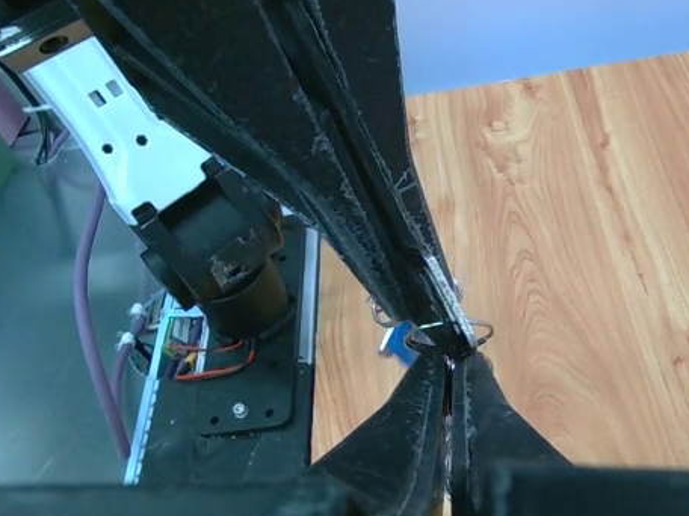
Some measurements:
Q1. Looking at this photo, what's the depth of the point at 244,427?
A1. ~46.1 centimetres.

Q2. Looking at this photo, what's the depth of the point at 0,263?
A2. ~64.7 centimetres.

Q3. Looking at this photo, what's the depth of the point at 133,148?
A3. ~38.8 centimetres.

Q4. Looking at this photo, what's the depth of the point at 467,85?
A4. ~70.9 centimetres.

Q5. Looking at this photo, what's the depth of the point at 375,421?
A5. ~10.0 centimetres.

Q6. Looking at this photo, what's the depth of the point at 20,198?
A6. ~70.4 centimetres.

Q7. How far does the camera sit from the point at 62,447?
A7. ~49.8 centimetres.

